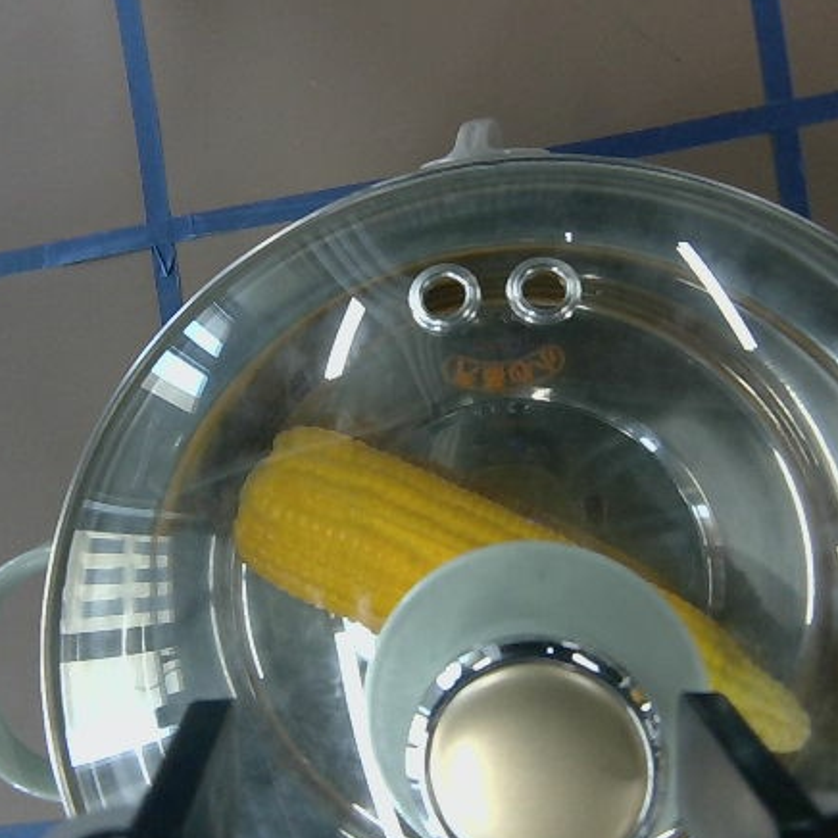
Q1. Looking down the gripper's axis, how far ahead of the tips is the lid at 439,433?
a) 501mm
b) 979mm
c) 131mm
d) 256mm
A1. c

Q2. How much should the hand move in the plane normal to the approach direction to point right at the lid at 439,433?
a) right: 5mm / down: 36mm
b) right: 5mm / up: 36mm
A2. b

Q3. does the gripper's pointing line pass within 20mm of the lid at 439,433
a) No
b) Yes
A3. a

